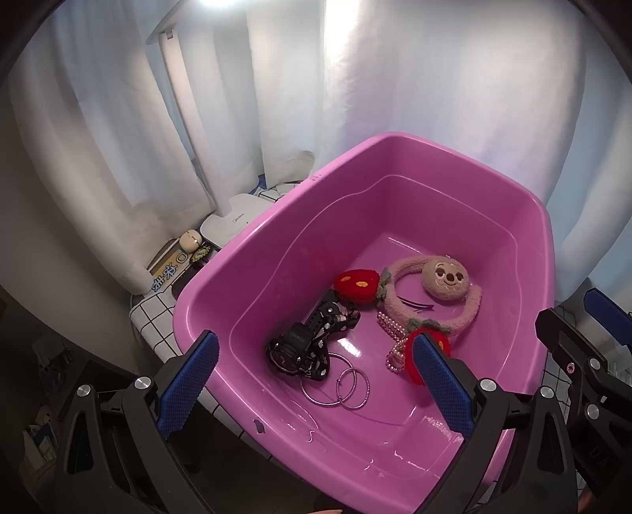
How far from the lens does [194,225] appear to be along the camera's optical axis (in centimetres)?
44.6

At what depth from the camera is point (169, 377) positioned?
2.78 inches

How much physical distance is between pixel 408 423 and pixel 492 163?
0.35m

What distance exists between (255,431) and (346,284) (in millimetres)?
240

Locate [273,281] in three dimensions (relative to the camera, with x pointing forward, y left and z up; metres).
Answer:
(0.234, 0.043, -0.016)

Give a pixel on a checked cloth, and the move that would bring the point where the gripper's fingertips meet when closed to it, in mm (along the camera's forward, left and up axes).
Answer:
[154,311], offset (210, 275, -44)

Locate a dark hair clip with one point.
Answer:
[414,304]

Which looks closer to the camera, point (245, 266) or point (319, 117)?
point (245, 266)

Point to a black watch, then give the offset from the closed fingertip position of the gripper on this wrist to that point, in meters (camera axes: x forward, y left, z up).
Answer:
(292,347), offset (0.122, 0.027, -0.054)

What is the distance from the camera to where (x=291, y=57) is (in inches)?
10.98

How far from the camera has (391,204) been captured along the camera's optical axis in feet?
1.18

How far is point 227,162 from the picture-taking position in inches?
16.48

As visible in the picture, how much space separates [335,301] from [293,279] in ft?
0.33

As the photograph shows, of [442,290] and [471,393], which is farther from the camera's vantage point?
[442,290]

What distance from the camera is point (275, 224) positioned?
0.20 meters

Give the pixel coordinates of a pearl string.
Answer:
[391,335]

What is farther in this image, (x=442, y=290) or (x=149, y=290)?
(x=149, y=290)

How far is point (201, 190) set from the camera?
0.40m

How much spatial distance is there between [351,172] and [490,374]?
0.25 meters

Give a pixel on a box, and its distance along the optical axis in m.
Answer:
(170,273), 0.406 m

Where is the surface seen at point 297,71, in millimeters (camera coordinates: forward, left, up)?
(304, 32, 317)

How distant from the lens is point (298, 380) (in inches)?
11.18

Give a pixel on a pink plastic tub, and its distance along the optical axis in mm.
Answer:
(244, 254), 186 mm
